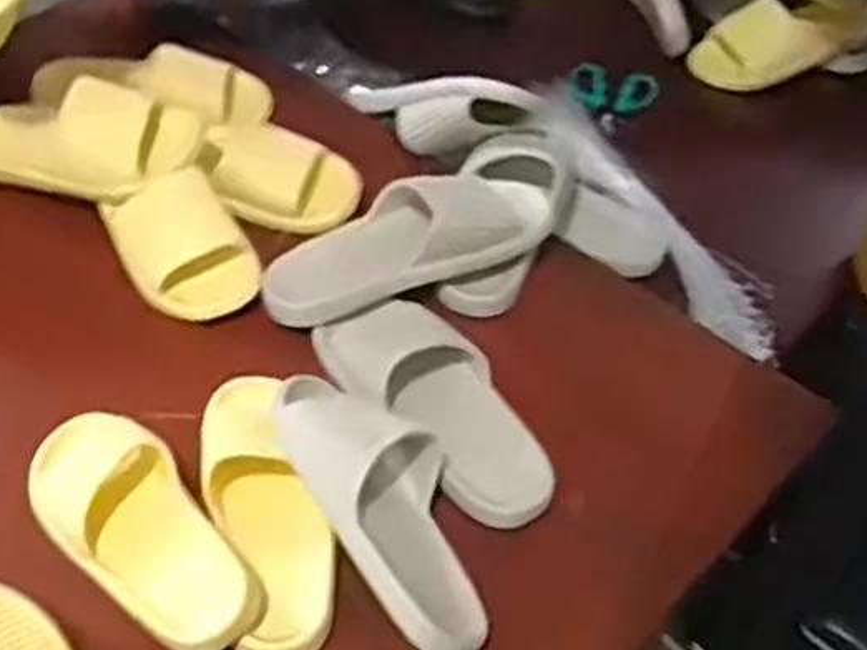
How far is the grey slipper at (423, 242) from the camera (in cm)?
91.4
